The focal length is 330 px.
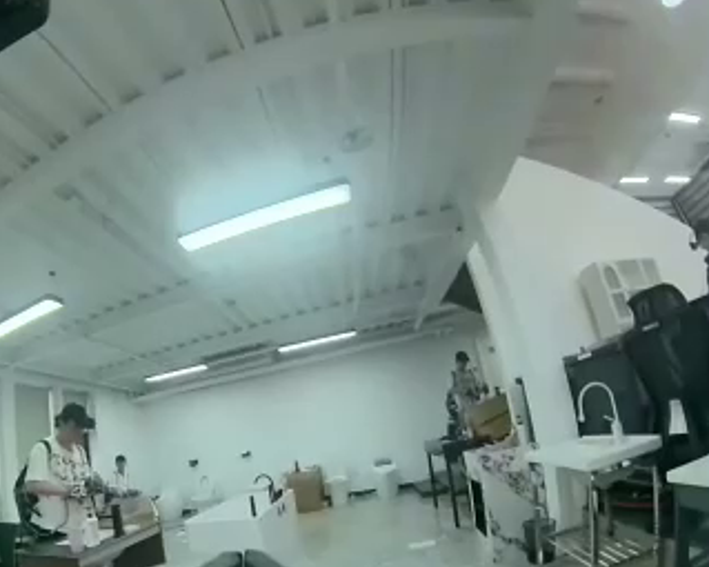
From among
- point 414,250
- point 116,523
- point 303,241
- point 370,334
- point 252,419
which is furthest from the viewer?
point 370,334

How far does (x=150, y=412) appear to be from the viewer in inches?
170.84

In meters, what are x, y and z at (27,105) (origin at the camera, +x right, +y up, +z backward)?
(-1.467, 1.051, -1.164)

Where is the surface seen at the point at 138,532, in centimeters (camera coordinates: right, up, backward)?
(-108.9, -129.5, -117.6)

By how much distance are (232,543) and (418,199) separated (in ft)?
10.693

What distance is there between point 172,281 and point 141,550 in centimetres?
243.3

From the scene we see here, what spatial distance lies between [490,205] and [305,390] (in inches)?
137.21

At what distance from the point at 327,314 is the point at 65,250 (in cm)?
327.0

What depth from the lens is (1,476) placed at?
1.981m

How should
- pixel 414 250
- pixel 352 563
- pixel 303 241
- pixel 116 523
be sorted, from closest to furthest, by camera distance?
pixel 116 523 → pixel 352 563 → pixel 303 241 → pixel 414 250

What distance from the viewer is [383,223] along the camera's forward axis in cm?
324.9

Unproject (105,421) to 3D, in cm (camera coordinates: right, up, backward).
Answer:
(-384.9, -201.0, -393.4)

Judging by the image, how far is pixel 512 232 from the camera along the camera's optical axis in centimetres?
272.6

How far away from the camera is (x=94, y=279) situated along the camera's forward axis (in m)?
2.455

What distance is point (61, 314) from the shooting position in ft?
8.729

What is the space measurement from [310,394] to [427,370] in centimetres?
187.9

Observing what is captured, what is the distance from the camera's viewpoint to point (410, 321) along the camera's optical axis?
17.768ft

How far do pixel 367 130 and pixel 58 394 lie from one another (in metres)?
4.900

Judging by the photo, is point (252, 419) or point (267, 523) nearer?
point (267, 523)

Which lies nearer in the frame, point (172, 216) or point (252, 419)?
point (172, 216)

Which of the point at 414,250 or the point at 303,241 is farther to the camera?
the point at 414,250

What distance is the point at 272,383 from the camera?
15.817 feet

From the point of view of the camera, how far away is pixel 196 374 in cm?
451.4
